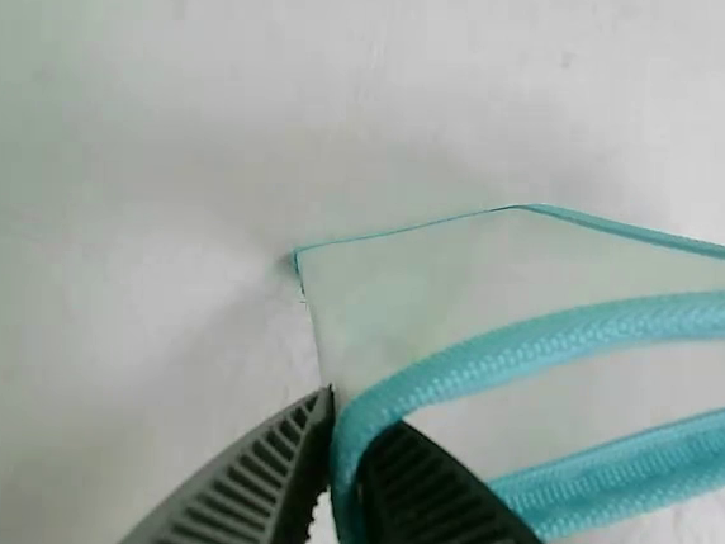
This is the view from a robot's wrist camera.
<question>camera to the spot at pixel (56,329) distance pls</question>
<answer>11.2 inches</answer>
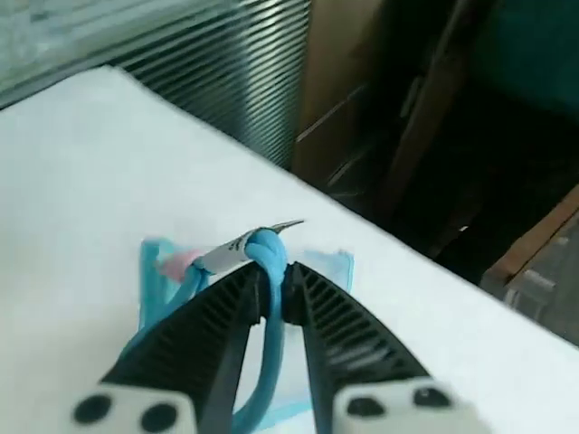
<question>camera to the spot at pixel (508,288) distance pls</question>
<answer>61.6 inches</answer>
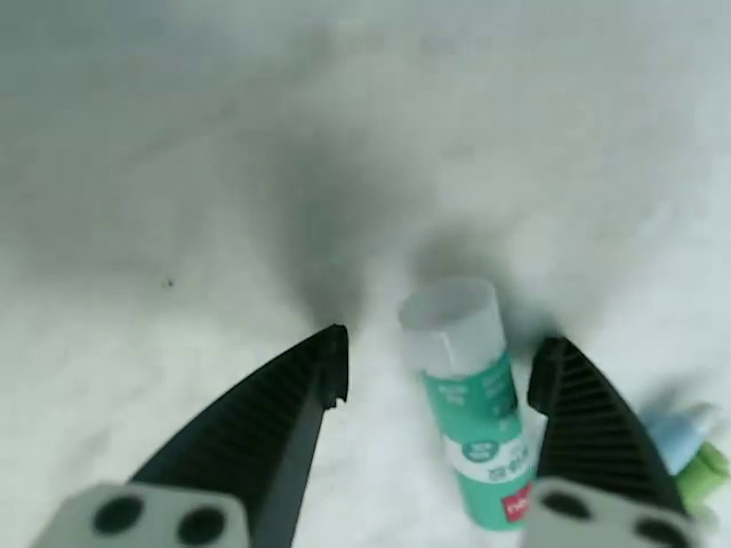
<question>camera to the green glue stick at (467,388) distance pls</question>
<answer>4.7 inches</answer>
